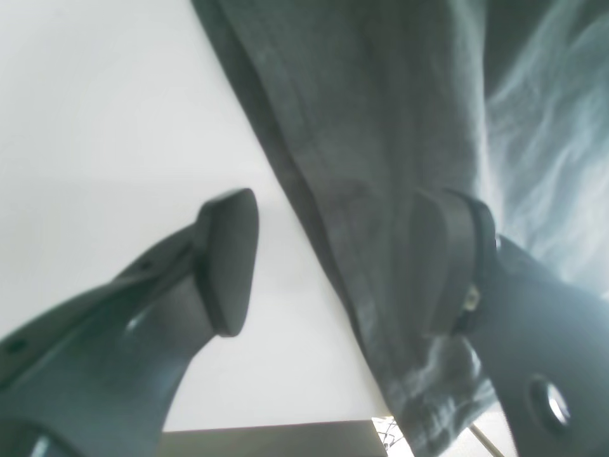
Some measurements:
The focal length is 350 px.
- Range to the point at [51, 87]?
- 10.6 cm.
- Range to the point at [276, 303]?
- 12.5 cm.
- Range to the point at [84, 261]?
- 11.5 cm.
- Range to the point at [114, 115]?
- 10.9 cm.
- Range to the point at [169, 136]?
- 11.1 cm.
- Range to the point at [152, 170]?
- 11.2 cm.
